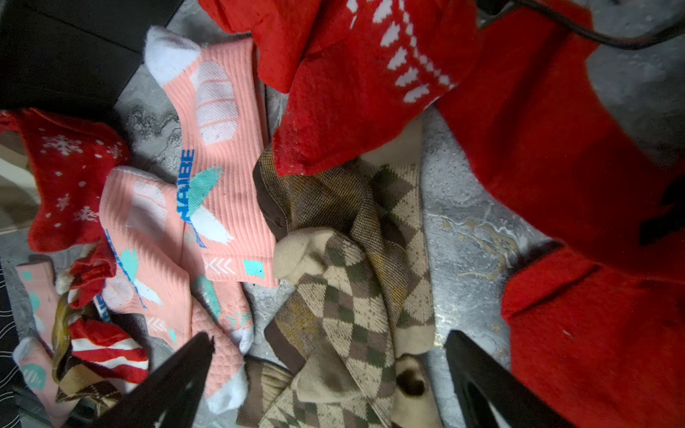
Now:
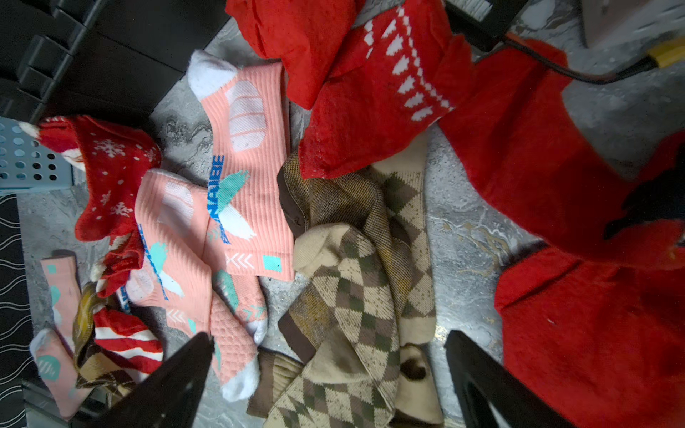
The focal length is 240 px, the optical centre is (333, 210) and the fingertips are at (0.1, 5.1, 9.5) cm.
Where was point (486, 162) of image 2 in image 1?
[492, 150]
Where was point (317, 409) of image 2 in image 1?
[308, 423]
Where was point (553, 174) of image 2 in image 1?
[573, 163]
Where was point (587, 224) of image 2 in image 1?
[617, 224]
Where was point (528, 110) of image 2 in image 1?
[545, 84]
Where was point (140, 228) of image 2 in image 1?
[107, 233]
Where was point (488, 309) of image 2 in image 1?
[494, 315]
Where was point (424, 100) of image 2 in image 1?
[419, 76]
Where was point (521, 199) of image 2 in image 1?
[534, 193]
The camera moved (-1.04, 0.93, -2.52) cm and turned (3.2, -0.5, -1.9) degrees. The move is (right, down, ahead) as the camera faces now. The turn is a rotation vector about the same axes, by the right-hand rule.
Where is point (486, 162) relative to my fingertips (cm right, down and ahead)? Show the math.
Same point in image 1: (492, 150)
Lens distortion: small
Without the rotation = (492, 150) rotated by (-3.2, 0.5, 1.9) degrees = (495, 169)
Shift in x = 495 − 486 = 9 px, too small to triangulate
Depth by eye ≈ 16.9 cm
Right of the camera ≈ 10.8 cm
Down from the camera ≈ -3.2 cm
Offset = (right, down, depth) − fingertips = (10.8, -3.2, 16.9) − (0.1, 5.1, 9.5) = (10.7, -8.3, 7.4) cm
Between the fingers? no
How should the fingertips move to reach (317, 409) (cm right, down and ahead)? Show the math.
Same point in image 1: (308, 423)
Lens distortion: small
Without the rotation = (308, 423) rotated by (-3.2, 0.5, 1.9) degrees = (301, 447)
Shift in y = 447 − 409 = 38 px
Pixels from centre = 447 − 210 = 237 px
Depth = (focal length × move down − pixels from centre × move ahead) / shift = (240 × 0.93 − 237 × (-2.52)) / 38 = (223.2 − (-597.24)) / 38 = 820.44 / 38 = 21.6 cm
Right of the camera ≈ -1.4 cm
Down from the camera ≈ 16.7 cm
Offset = (right, down, depth) − fingertips = (-1.4, 16.7, 21.6) − (0.1, 5.1, 9.5) = (-1.5, 11.6, 12.1) cm
Between the fingers? no
